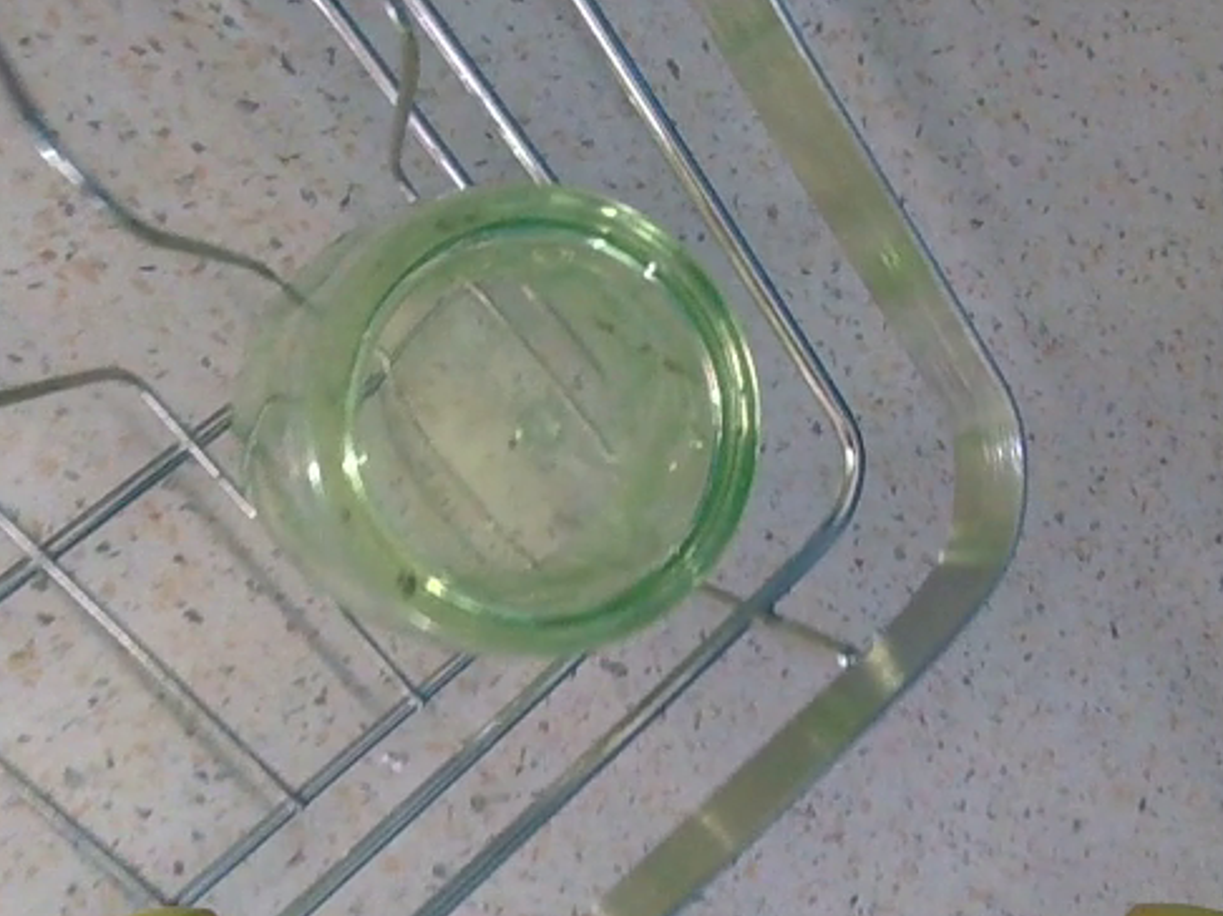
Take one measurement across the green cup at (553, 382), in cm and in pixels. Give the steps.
Physical size ≈ 5.7 cm
Edges: (325, 583), (692, 262)
Apparent size = sqrt((692 - 325)^2 + (583 - 262)^2) = 488 px
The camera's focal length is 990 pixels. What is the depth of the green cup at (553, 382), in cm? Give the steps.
Depth = focal length * physical size / apparent size = 990 * 5.7 / 488 = 11.6 cm
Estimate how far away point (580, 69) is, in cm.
21.7
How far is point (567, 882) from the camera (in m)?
0.236
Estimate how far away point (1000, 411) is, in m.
0.269
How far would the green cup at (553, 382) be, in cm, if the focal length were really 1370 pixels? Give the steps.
Depth = focal length * physical size / apparent size = 1370 * 5.7 / 488 = 16.0 cm
